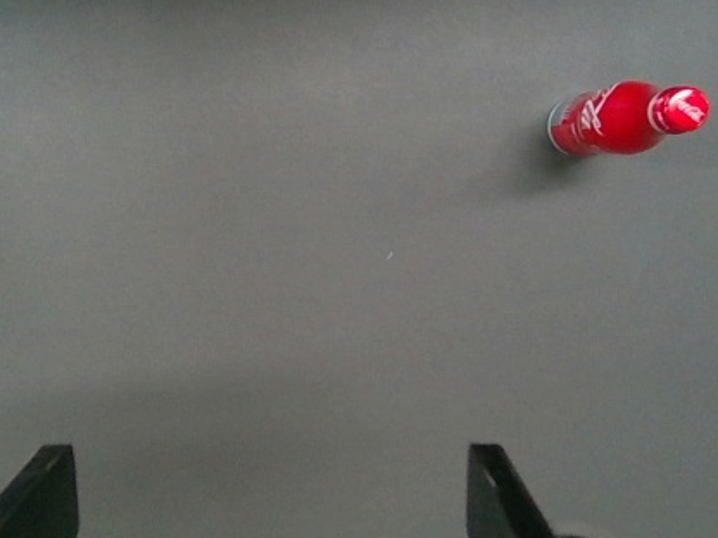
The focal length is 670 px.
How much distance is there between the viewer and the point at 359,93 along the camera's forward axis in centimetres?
57.1

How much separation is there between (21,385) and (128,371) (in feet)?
0.331

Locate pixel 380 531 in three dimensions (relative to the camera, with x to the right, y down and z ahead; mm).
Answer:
(19, 241, 628)

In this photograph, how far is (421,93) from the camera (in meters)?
0.574

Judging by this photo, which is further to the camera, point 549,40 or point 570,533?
point 570,533

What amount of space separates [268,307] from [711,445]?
0.418 metres

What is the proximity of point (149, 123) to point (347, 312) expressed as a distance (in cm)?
24.2

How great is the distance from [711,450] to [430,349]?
27.1 centimetres

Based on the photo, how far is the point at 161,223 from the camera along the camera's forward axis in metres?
0.578

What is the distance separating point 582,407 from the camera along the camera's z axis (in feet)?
2.036

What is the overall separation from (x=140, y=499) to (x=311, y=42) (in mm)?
443

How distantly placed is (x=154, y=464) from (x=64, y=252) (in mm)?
211

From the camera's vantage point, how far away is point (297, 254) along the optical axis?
1.928 feet

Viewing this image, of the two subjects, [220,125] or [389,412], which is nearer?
[220,125]

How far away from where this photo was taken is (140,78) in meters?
0.559

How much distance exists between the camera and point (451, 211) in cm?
58.9

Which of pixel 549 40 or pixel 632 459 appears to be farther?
pixel 632 459

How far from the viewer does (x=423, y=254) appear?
23.36 inches

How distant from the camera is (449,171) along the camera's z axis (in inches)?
23.00

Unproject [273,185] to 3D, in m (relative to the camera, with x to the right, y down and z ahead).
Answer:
(-0.075, -0.074, 0.578)

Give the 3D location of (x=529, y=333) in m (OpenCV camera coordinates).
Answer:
(0.150, 0.057, 0.608)
